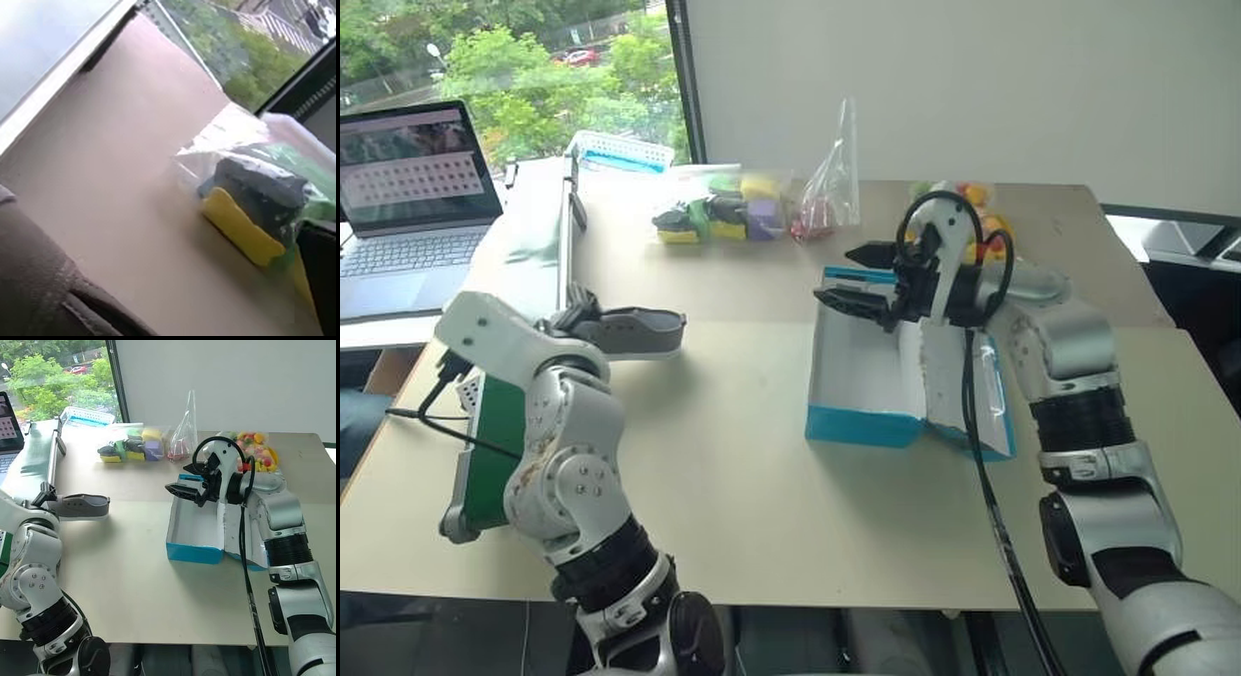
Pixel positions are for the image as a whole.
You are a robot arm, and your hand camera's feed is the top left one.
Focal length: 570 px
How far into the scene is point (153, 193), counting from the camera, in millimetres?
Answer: 413 mm from the camera.
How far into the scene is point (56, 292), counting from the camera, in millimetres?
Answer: 133 mm from the camera.
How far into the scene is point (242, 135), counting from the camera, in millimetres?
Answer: 516 mm from the camera.
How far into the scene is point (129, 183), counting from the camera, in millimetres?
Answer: 398 mm from the camera.
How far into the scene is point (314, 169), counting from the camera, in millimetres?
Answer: 513 mm from the camera.
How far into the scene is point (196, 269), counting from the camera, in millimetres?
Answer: 388 mm from the camera.
